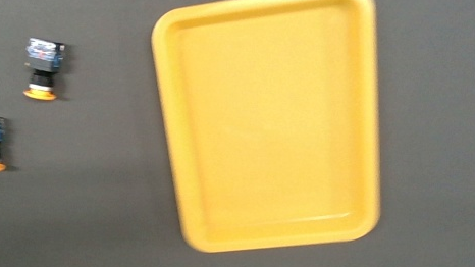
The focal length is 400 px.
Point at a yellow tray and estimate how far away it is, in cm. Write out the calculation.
Pixel: (267, 77)
Edge pixels: (166, 129), (376, 108)
Apparent size = √((376 - 166)² + (129 - 108)²) = 211 px
Real size ≈ 26.8 cm
Distance from the camera = focal length × real size / apparent size = 400 × 26.8 / 211 = 50.8 cm
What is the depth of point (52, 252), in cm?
63.1
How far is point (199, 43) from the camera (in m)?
0.51
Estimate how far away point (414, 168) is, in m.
0.53
